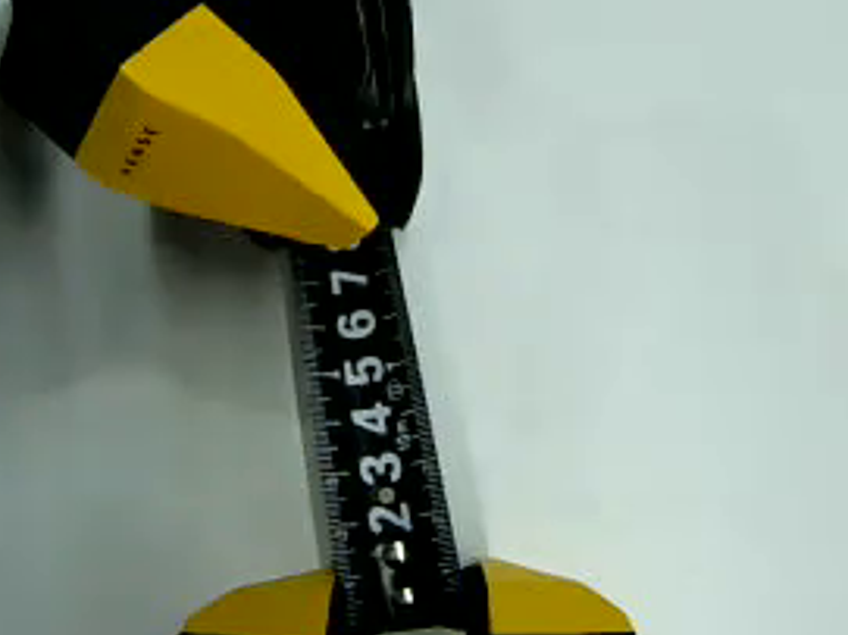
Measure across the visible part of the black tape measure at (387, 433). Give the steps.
True size ≈ 2.2 cm
Endpoints: (312, 448), (429, 425)
Size in pixels = √((429 - 312)² + (448 - 425)²) = 119 px
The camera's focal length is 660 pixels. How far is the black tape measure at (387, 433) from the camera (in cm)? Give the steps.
Depth = focal length · true size / size in pixels = 660 · 2.2 / 119 = 12.2 cm
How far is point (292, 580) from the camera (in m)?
0.094
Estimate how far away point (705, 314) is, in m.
0.147
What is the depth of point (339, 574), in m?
0.098
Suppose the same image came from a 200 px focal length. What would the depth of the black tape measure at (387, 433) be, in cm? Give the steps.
Depth = focal length · true size / size in pixels = 200 · 2.2 / 119 = 3.7 cm
